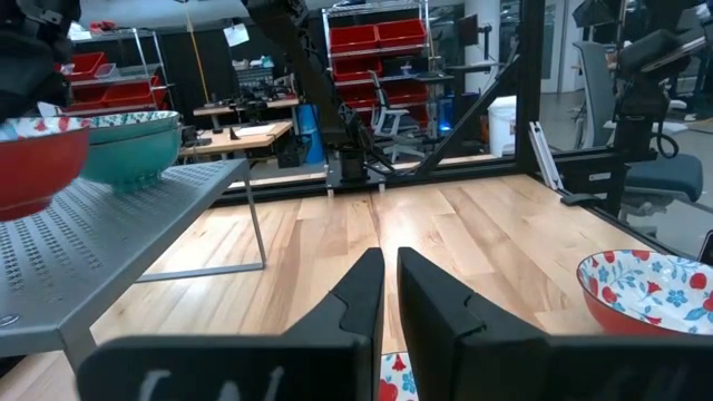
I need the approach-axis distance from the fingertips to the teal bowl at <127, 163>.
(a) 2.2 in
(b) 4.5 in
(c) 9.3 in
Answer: c
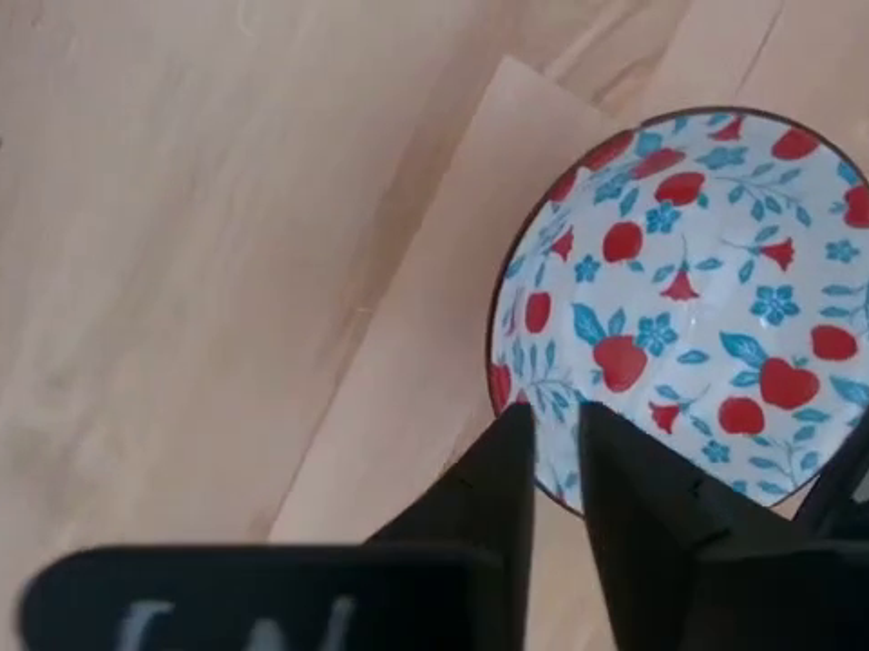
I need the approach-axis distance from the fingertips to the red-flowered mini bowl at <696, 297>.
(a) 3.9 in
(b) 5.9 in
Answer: a
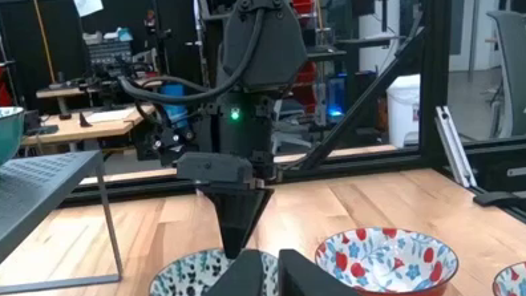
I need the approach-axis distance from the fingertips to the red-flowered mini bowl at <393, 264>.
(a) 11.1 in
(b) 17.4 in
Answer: a
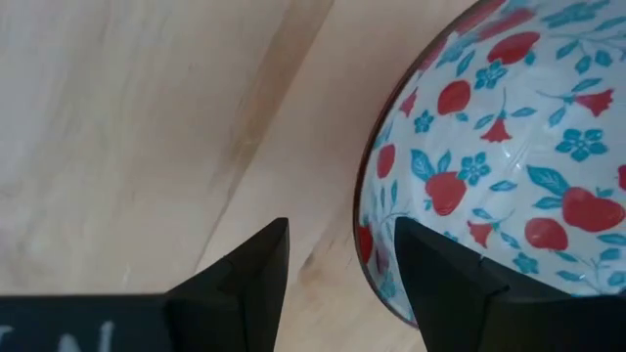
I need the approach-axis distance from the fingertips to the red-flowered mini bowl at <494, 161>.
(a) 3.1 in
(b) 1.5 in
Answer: b
